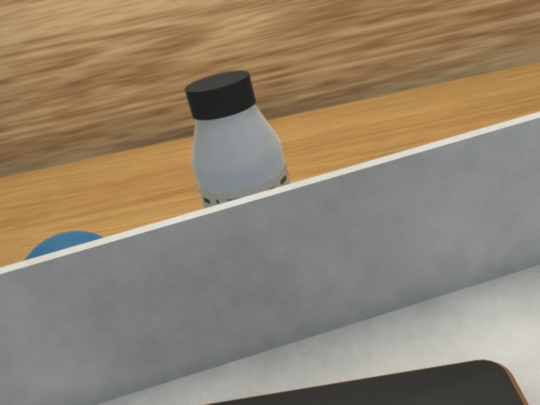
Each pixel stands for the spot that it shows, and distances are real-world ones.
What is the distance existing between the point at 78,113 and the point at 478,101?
39.6cm

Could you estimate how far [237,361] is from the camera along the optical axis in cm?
24.3

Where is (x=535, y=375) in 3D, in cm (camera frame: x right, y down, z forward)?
(9.6, 6.3, 20.1)

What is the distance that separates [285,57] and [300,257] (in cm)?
36.7

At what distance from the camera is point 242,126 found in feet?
0.800

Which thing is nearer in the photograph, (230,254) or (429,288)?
(230,254)

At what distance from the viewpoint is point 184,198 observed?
428 millimetres

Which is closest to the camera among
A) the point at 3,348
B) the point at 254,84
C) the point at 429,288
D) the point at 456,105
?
the point at 3,348

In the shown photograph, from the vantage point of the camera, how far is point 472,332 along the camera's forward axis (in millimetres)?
228

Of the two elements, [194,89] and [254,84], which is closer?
[194,89]

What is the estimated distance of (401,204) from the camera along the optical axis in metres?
0.229

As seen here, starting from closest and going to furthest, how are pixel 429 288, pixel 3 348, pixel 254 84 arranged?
pixel 3 348
pixel 429 288
pixel 254 84

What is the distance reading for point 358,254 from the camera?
0.235 meters

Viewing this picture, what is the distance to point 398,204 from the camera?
229 millimetres

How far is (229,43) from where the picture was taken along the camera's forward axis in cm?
55.1

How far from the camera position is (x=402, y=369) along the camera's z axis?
21.8 cm

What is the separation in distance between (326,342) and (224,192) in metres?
0.080

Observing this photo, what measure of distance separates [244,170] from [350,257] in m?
0.060

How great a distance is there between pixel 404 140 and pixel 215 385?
0.885ft

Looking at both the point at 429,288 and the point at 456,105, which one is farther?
the point at 456,105

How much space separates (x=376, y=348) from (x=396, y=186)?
6.8cm

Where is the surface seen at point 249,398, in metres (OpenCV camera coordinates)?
(-0.008, 0.075, 0.211)

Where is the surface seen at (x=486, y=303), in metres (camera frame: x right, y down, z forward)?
(0.094, 0.044, 0.241)
